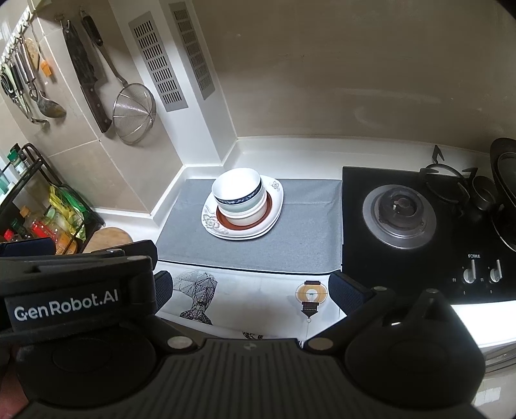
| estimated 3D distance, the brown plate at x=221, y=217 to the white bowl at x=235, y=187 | 0.106 meters. |
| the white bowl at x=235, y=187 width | 0.120 meters. |
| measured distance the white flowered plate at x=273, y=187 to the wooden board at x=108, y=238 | 0.567 meters. |
